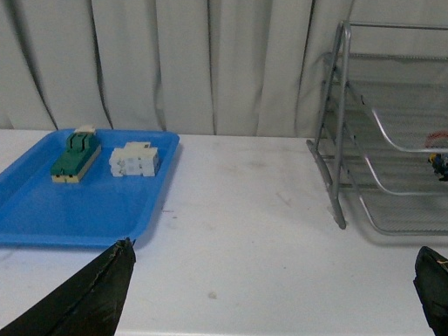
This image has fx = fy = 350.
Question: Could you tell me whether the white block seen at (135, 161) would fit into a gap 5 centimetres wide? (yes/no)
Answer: no

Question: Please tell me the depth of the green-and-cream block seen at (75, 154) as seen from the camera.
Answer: I'd say 62.8 centimetres.

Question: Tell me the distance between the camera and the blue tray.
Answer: 54.6 centimetres, roughly.

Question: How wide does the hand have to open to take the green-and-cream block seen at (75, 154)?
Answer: It measures about 5.4 centimetres.

